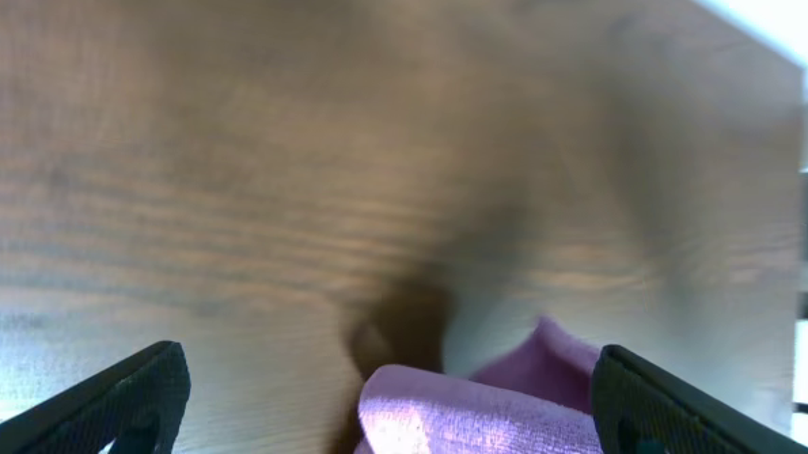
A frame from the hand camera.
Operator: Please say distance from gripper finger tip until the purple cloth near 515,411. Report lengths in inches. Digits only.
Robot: 5.1
